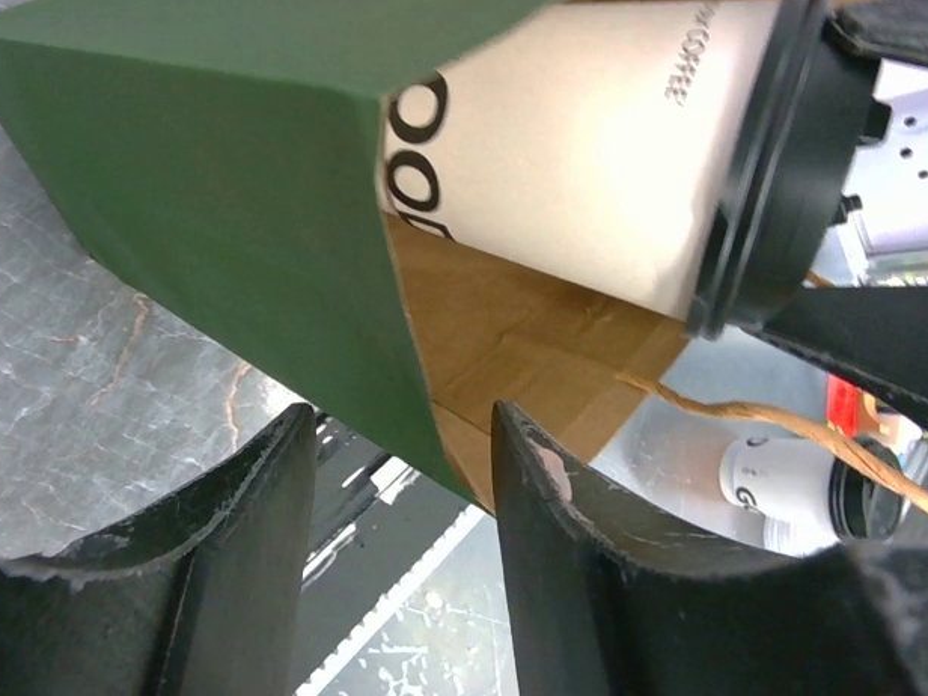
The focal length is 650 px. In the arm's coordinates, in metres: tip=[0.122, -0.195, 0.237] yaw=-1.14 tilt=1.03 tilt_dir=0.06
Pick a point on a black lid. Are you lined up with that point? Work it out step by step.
Black lid: at (800, 130)
Going straight down, the gripper lands at: (378, 414)
Gap right in the picture ~ 0.056 m
Gap up in the picture ~ 0.057 m
Picture right, in the arm's axes = (cos(yaw), sin(yaw)) = (cos(-1.14), sin(-1.14)) = (0.418, -0.909)
Picture up, in the arm's axes = (-sin(yaw), cos(yaw)) = (0.909, 0.418)
Move = gap right * picture right + gap up * picture up = 0.056 * (0.418, -0.909) + 0.057 * (0.909, 0.418) = (0.075, -0.027) m
Target = tip + move = (0.122, -0.195) + (0.075, -0.027) = (0.197, -0.222) m
Distance to move = sqrt(0.075**2 + (-0.027)**2) = 0.080 m
Lined up (within 0.02 m)? 0.080 >= 0.02, so no
